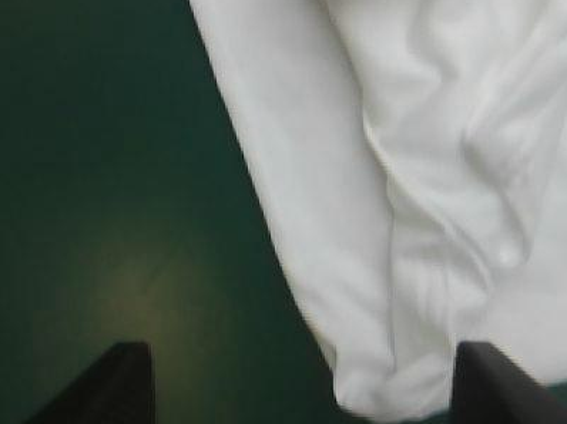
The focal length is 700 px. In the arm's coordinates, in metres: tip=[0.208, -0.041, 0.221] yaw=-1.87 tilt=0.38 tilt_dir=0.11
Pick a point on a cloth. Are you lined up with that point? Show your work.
Cloth: pixel (409, 49)
Going straight down, the gripper lands at: (362, 288)
Offset right in the image: about 0.019 m
Offset up in the image: about 0.081 m
Image right, in the arm's axes = (cos(yaw), sin(yaw)) = (cos(-1.87), sin(-1.87)) = (-0.295, -0.956)
Image up, in the arm's axes = (-sin(yaw), cos(yaw)) = (0.956, -0.295)
Move = offset right * image right + offset up * image up = 0.019 * (-0.295, -0.956) + 0.081 * (0.956, -0.295) = (0.072, -0.042) m
Goal = tip + move = (0.208, -0.041) + (0.072, -0.042) = (0.280, -0.083) m
Length of the move = sqrt(0.072^2 + (-0.042)^2) = 0.083 m
Lined up (within 0.02 m)? 0.083 >= 0.02, so no
